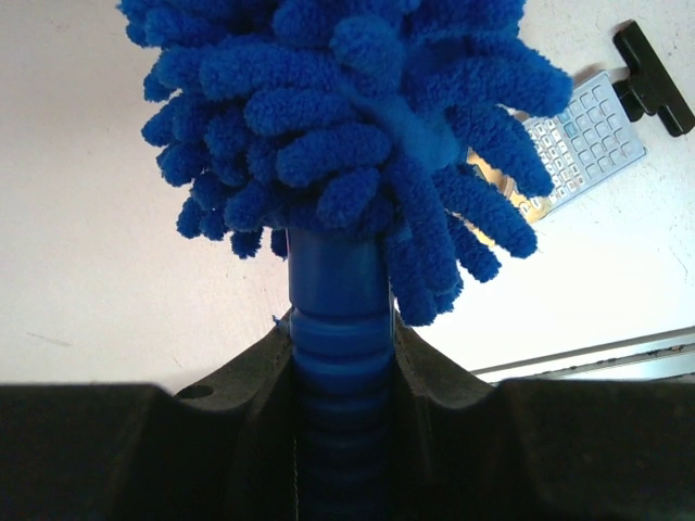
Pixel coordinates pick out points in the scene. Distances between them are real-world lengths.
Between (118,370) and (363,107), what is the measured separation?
1.387 ft

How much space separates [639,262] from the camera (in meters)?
0.378

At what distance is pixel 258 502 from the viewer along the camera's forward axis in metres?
0.069

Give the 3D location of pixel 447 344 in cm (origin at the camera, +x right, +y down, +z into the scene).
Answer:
(9.3, 7.9, 39.8)

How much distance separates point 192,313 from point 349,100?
1.172 ft

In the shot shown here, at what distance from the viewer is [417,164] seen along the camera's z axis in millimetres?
88

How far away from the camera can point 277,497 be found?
8.3 centimetres

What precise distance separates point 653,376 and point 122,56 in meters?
0.557

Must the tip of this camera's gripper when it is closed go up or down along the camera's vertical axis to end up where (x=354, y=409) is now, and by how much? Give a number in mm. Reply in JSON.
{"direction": "down", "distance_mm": 18}

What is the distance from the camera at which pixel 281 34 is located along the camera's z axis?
0.258 feet

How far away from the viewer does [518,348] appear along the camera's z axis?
1.303 feet

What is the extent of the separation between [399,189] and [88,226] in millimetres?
387

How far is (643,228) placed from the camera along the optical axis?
1.220 feet

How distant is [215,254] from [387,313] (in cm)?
31.2

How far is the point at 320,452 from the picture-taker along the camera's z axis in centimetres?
10.7

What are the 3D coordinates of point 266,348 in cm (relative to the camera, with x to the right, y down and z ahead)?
(-2.0, 2.1, 10.3)

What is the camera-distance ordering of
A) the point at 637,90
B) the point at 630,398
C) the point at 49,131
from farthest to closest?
the point at 49,131 > the point at 637,90 > the point at 630,398

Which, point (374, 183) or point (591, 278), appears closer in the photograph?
point (374, 183)

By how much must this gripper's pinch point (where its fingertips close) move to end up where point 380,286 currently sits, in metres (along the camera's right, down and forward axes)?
(0.009, -0.012, -0.049)

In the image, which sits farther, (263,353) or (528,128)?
(528,128)

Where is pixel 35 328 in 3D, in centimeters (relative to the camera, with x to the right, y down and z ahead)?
(-30.1, 6.6, 40.7)

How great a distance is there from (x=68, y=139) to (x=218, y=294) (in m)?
0.188

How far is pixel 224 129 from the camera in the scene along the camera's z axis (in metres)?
0.085

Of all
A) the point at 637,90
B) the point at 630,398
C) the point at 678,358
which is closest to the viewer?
the point at 630,398

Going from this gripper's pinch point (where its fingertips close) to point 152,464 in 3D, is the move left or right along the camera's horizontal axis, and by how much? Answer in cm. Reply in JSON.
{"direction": "left", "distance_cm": 1.6}

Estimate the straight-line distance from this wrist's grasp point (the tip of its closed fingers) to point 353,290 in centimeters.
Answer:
5.3

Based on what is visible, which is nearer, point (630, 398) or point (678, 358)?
point (630, 398)
